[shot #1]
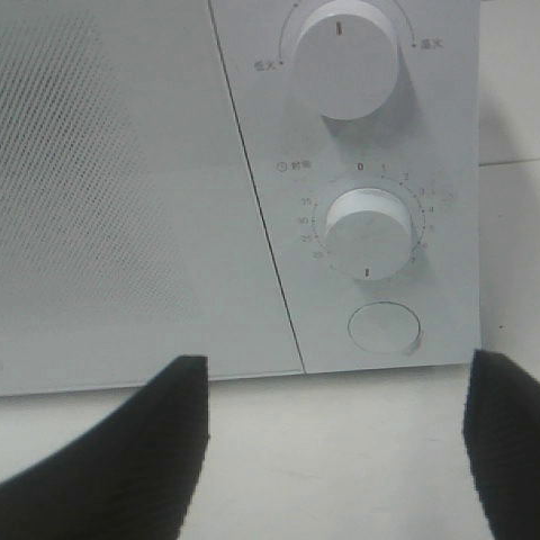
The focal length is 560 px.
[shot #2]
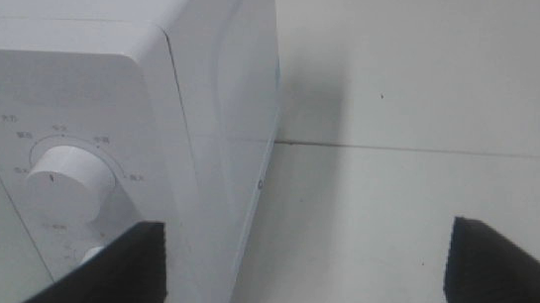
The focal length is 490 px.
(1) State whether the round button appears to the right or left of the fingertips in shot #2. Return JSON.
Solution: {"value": "left"}
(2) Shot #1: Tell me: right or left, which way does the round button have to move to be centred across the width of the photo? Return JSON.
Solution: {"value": "left"}
